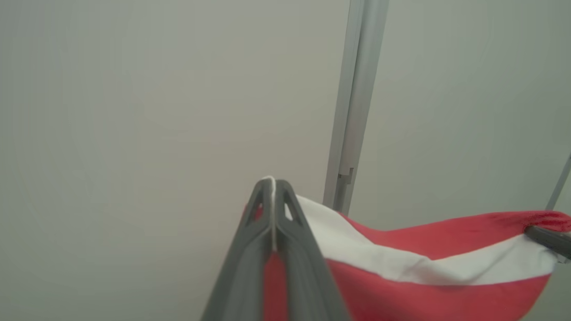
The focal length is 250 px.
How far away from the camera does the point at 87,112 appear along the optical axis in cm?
28.4

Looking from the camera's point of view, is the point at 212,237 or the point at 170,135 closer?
the point at 170,135

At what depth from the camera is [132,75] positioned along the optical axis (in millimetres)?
296

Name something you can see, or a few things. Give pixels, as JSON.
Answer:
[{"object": "upright grey metal post", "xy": [355, 101]}]

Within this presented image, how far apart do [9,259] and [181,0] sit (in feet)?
1.242

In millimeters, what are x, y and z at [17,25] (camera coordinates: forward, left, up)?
(234, 266, 136)

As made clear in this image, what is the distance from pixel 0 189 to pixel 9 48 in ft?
0.503

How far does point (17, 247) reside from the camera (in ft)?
0.920

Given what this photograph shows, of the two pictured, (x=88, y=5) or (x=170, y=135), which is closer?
(x=88, y=5)

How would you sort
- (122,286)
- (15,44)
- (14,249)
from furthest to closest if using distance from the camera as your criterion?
(122,286) → (14,249) → (15,44)

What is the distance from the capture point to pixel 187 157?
35.5cm

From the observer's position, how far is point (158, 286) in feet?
1.252

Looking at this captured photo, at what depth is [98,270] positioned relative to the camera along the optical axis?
33.4 centimetres

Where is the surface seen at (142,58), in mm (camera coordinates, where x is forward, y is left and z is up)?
(296, 170, 121)

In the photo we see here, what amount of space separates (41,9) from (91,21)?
1.74 inches

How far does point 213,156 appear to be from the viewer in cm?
37.3

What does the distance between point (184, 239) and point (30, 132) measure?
232mm

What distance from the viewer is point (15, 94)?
0.247 metres
